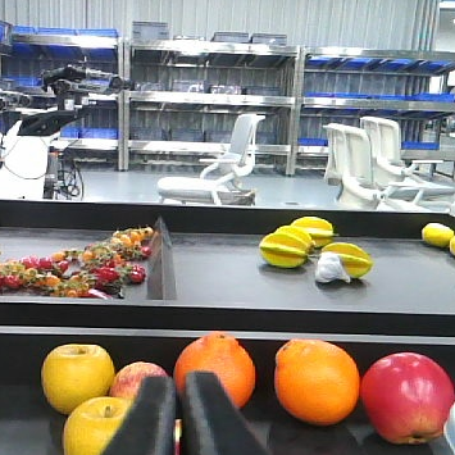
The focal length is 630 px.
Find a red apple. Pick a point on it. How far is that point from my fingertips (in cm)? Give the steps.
Where the fingertips would meet: at (179, 414), depth: about 12.0 cm
Red apple: at (408, 392), depth: about 64.4 cm
Forward = object depth - fingertip depth = 64.4 - 12.0 = 52.4 cm
Right of the fingertips: about 23.2 cm
Down from the fingertips: about 10.8 cm
Distance = sqrt(forward^2 + right^2 + down^2) = sqrt(52.4^2 + 23.2^2 + 10.8^2) = 58.3 cm
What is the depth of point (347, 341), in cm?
77.2
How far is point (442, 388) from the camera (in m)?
0.646
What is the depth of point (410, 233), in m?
1.568
